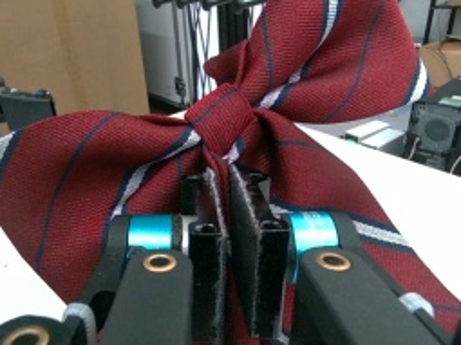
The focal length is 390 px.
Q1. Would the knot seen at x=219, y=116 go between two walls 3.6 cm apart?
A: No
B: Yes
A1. B

